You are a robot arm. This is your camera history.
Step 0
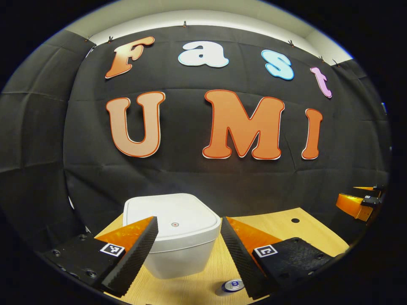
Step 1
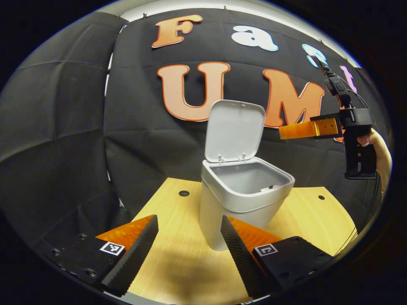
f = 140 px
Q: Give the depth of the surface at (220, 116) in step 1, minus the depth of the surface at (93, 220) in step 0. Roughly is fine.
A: -20 cm
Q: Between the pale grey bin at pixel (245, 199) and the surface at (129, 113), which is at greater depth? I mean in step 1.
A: the surface at (129, 113)
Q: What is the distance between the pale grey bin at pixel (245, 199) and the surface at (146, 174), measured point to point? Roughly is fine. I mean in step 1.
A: 70 cm
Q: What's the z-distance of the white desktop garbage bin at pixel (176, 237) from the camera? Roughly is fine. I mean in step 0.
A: 21 cm
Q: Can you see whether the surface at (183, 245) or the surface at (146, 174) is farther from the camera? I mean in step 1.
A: the surface at (146, 174)
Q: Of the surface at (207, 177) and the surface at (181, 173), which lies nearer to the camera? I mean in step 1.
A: the surface at (207, 177)
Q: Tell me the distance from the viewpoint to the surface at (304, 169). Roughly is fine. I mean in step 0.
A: 64 cm
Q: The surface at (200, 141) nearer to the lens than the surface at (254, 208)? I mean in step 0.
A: yes
